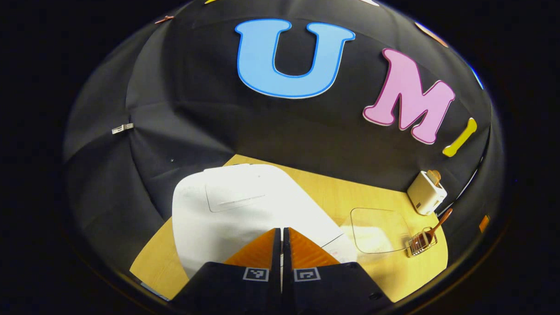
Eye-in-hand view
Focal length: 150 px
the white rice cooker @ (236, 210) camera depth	7.8 in
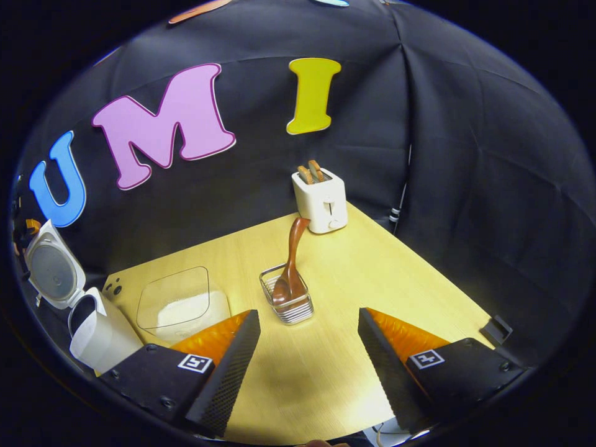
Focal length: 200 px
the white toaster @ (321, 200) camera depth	21.2 in
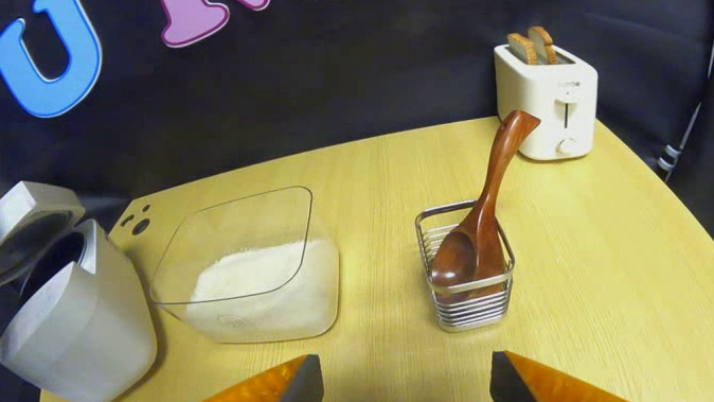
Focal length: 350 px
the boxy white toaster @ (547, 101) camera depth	15.7 in
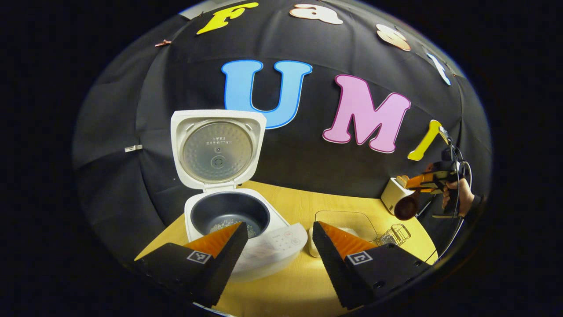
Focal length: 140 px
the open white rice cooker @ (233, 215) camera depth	16.5 in
